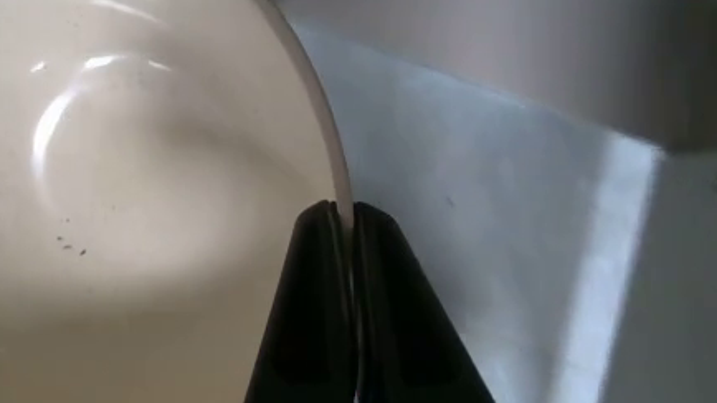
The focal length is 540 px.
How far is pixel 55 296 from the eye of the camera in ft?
0.596

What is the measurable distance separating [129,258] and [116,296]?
1.5cm

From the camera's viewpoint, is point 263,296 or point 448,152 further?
point 448,152

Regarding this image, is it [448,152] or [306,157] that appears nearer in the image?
[306,157]

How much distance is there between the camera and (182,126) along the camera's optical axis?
18.2 cm

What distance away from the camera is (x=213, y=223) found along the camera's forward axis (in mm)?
186

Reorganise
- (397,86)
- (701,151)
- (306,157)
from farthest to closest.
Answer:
(397,86) > (701,151) > (306,157)

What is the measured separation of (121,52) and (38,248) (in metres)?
0.076

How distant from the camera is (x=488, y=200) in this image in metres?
0.677

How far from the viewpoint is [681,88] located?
21.53 inches

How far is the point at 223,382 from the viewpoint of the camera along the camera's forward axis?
0.547ft

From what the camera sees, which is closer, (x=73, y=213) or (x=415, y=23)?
(x=73, y=213)

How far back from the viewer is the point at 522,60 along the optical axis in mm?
551

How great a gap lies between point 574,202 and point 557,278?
0.094 metres

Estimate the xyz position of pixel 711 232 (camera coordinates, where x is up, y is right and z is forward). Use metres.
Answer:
(-0.025, 0.272, 0.447)

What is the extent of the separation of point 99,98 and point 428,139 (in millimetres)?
521

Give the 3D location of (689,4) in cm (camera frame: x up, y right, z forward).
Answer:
(18.0, 30.2, 53.9)

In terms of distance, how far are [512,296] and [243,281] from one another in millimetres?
562

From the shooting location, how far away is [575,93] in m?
0.552

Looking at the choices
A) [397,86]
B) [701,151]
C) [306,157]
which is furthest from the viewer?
[397,86]

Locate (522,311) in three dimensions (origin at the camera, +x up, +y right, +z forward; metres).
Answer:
(-0.137, 0.202, 0.688)

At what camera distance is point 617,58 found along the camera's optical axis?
547 mm
